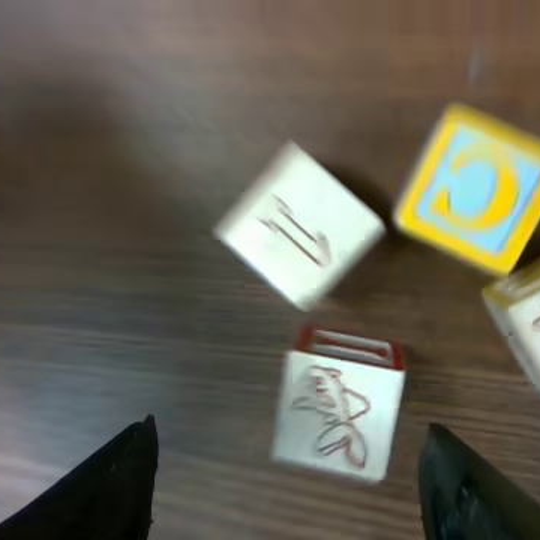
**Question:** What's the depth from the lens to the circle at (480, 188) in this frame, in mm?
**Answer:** 112 mm

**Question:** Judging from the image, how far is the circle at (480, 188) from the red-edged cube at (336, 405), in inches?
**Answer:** 2.5 in

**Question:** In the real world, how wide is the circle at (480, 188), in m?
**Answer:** 0.030 m

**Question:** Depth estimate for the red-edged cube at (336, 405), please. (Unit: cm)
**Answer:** 12.4 cm

